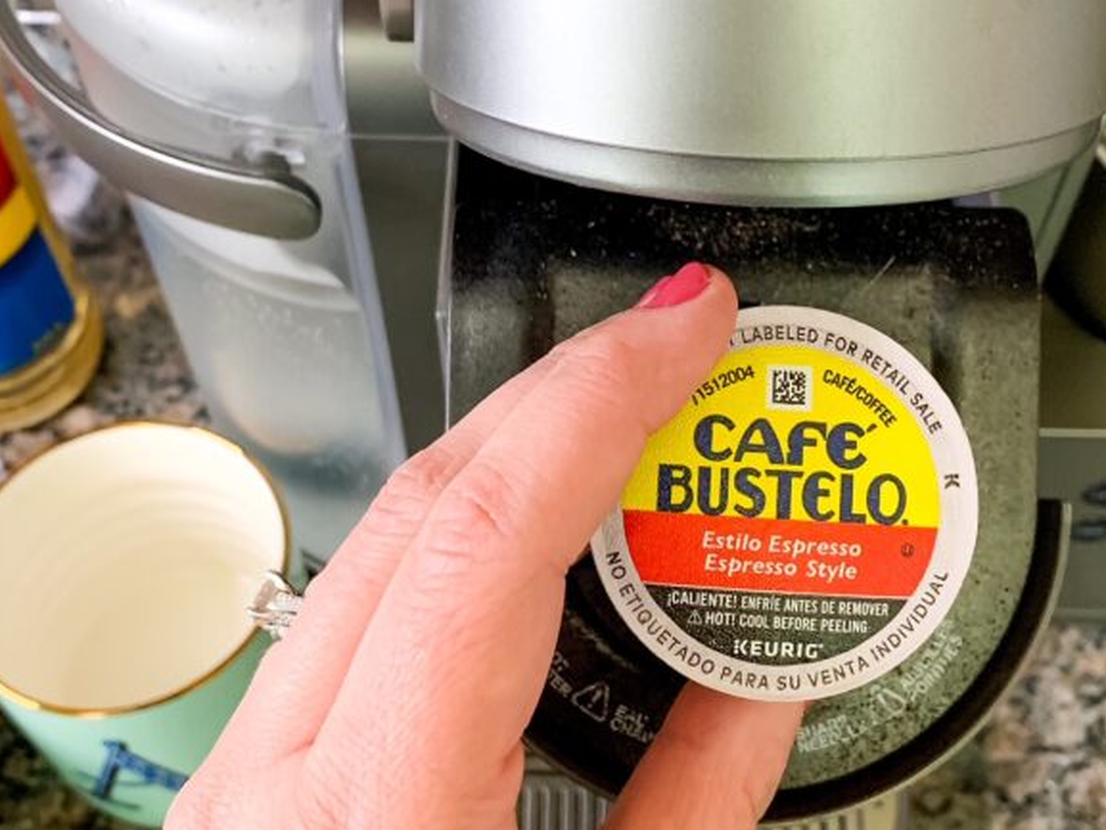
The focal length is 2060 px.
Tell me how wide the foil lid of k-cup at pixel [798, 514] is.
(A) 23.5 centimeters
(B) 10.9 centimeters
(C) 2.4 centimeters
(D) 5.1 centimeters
D

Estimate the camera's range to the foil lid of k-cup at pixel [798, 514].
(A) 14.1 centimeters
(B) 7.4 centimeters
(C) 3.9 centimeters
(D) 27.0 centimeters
D

